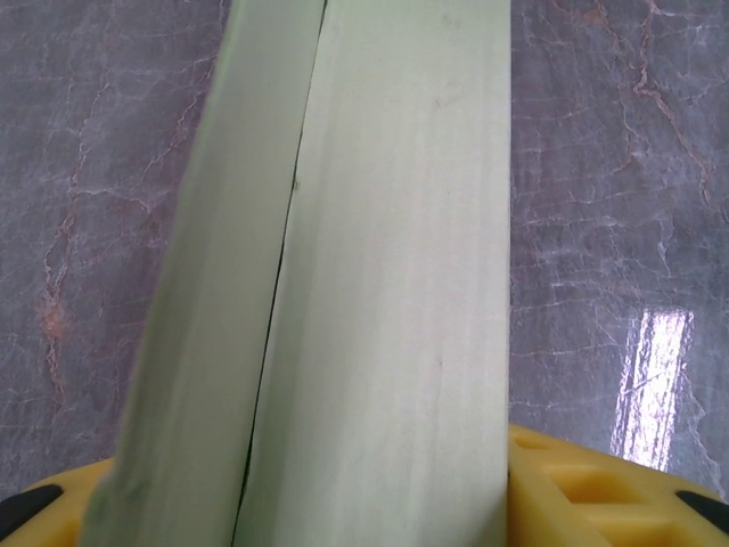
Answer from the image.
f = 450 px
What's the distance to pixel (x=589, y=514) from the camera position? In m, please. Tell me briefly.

Depth: 0.058 m.

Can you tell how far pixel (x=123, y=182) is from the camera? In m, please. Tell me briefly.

Around 0.209 m.

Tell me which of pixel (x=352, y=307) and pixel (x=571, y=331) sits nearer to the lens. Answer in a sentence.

Pixel (x=352, y=307) is closer.

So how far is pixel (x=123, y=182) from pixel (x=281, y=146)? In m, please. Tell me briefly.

Estimated: 0.162 m.

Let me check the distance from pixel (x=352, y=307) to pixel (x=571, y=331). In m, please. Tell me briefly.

~0.128 m

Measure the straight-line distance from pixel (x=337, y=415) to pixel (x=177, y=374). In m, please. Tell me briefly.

Somewhere around 0.024 m.

